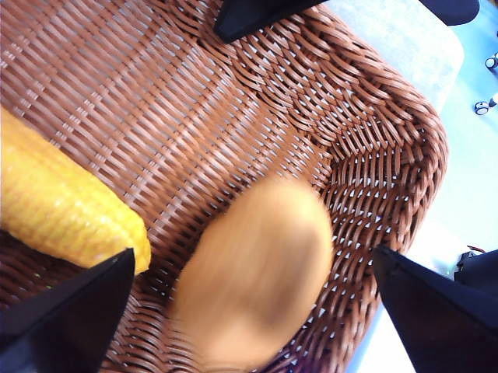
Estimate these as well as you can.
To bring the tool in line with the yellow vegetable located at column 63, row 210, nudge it left.
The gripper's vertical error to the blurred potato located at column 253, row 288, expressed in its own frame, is 6 centimetres down.
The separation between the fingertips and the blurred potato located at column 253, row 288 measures 9 centimetres.
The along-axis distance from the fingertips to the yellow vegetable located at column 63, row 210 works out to 6 centimetres.
